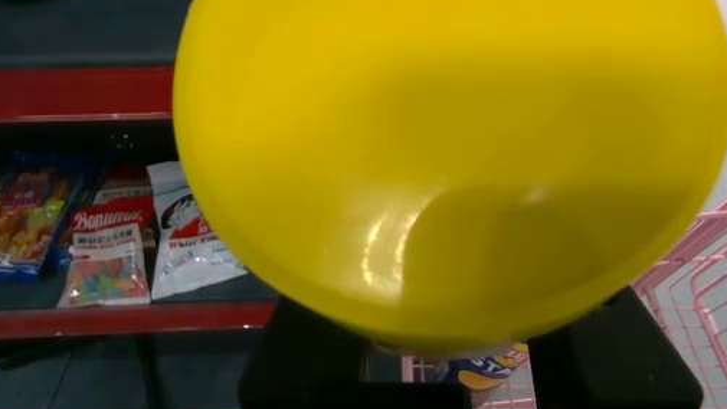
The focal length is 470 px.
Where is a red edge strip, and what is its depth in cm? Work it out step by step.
Position in the image: (25, 94)
Endpoints: (57, 70), (58, 120)
Size in pixels = sqrt((58 - 57)^2 + (120 - 70)^2) = 50 px
Physical size ≈ 3.9 cm
Depth = focal length * physical size / size in pixels = 470 * 3.9 / 50 = 36.7 cm
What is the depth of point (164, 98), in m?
0.361
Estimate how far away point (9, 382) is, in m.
1.016
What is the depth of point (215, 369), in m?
1.018
